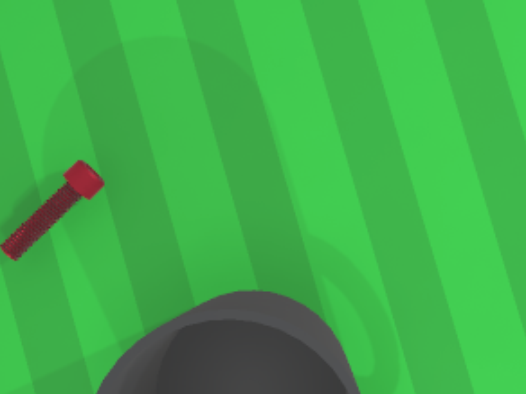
Let me know the depth of point (350, 182).
A: 351 mm
B: 242 mm
A
The bolt at (54, 207) is how far from point (366, 387)?
A: 152 mm
B: 412 mm
C: 250 mm
A
Can you tell how far the bolt at (54, 207) is from the camera?
A: 345 mm
B: 693 mm
A
